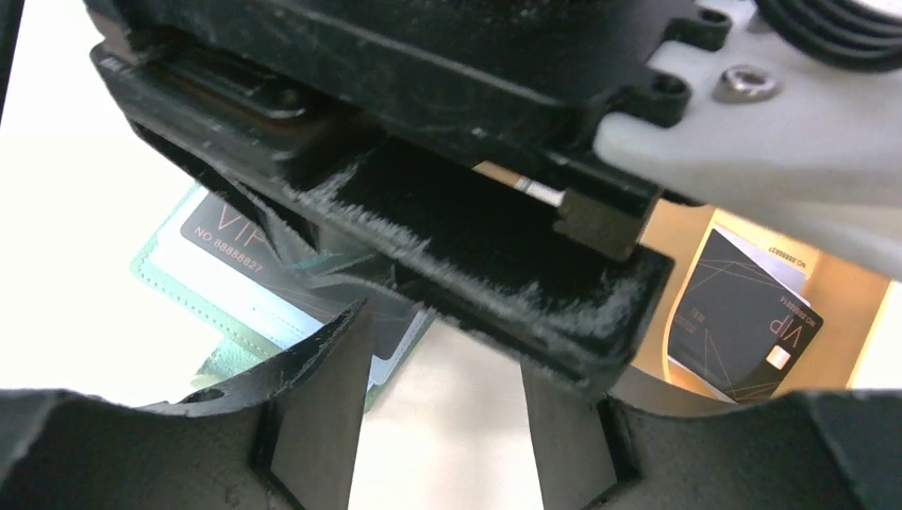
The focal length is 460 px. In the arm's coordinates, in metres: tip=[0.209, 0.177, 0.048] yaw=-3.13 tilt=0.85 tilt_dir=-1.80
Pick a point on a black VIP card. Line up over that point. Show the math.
Black VIP card: pixel (744, 328)
Spot straight below the gripper: (417, 289)
Gap right in the image ≈ 0.143 m
Gap up in the image ≈ -0.020 m
Image right, in the arm's axes = (cos(yaw), sin(yaw)) = (cos(-3.13), sin(-3.13)) = (-1.000, -0.012)
Image up, in the arm's axes = (-sin(yaw), cos(yaw)) = (0.012, -1.000)
Move = gap right × image right + gap up × image up = 0.143 × (-1.000, -0.012) + (-0.020) × (0.012, -1.000) = (-0.143, 0.018) m
New position = tip + move = (0.209, 0.177) + (-0.143, 0.018) = (0.066, 0.195) m
Length of the move = √((-0.143)² + 0.018²) = 0.144 m
Lined up to begin with (within 0.02 m)? 0.144 ≥ 0.02, so no
